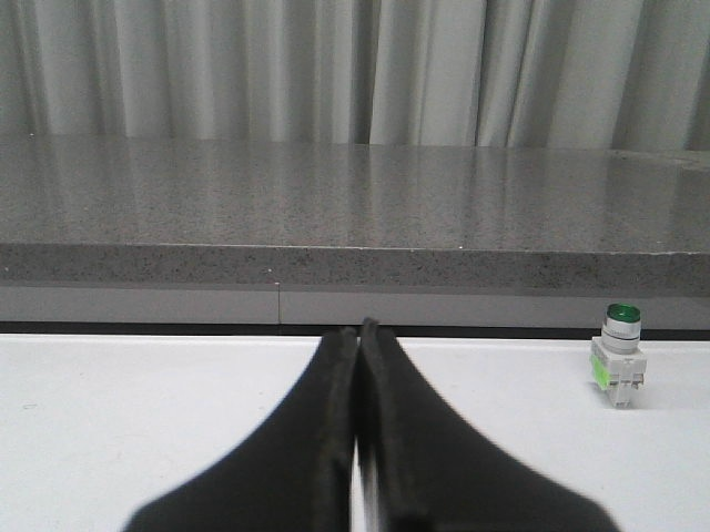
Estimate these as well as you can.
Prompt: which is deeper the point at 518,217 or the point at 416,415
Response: point at 518,217

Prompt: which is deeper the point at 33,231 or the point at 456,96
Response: point at 456,96

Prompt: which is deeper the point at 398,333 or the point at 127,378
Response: point at 398,333

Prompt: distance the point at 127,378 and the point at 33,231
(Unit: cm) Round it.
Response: 19

